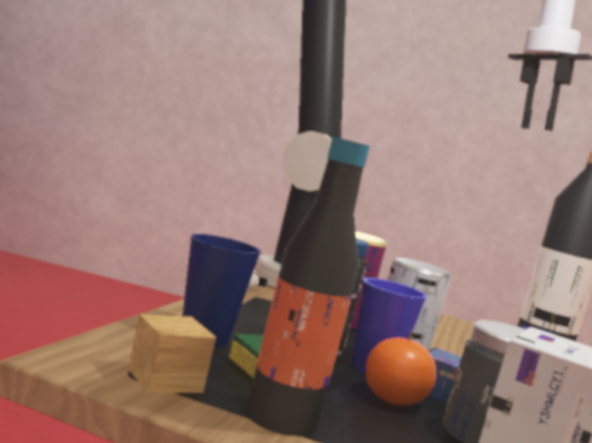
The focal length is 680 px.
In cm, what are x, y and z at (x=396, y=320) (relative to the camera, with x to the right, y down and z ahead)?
(10.5, 10.4, 70.9)

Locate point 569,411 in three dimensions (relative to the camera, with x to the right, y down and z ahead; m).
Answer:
(0.187, 0.131, 0.466)

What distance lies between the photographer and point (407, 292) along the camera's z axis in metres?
0.763

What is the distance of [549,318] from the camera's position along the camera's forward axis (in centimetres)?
102.2

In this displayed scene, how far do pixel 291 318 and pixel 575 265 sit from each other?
0.647m

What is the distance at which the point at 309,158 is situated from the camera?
39.55 inches

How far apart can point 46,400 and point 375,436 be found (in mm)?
266

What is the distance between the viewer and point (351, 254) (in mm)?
516

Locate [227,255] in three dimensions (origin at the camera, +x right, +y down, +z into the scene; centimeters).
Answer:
(-6.7, 3.4, 66.2)

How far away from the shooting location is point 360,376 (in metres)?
0.708

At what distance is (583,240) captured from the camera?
3.296ft

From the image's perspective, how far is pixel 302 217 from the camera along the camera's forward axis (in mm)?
1027

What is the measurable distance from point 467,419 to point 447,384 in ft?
0.360

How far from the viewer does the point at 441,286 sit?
0.819m

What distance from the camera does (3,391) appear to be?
0.528 m
